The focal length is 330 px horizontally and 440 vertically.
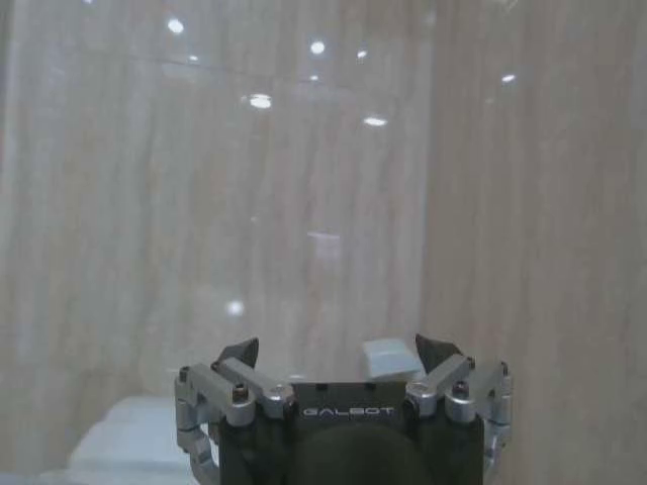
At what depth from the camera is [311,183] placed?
85.2cm

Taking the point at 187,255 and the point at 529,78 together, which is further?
the point at 187,255

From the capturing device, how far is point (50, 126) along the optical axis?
807 mm

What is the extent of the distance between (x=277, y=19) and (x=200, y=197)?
414mm

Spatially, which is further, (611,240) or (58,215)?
(58,215)

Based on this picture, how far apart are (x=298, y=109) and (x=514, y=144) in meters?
0.536

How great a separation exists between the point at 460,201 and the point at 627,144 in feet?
1.114

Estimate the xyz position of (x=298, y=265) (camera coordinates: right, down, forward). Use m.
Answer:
(-0.068, 0.035, 0.832)

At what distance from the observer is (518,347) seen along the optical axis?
0.450 metres

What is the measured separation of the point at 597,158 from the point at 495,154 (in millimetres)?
202

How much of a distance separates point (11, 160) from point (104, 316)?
370mm

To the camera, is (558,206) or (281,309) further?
(281,309)

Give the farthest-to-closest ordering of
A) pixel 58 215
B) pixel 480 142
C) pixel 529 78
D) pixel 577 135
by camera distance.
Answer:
pixel 58 215, pixel 480 142, pixel 529 78, pixel 577 135

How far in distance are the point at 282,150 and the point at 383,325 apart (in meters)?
0.430

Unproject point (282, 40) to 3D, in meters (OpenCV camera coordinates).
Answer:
(-0.115, -0.414, 0.876)

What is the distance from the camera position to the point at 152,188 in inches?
32.10

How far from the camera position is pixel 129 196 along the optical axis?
0.809 metres

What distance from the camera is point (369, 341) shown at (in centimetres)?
83.4

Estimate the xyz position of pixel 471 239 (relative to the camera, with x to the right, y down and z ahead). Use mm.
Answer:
(271, -9, 603)

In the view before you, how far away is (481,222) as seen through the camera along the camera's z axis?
1.880 feet

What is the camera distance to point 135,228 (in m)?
0.804

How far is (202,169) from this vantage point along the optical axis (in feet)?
2.723

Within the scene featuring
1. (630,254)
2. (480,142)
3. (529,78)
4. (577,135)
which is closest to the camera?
(630,254)
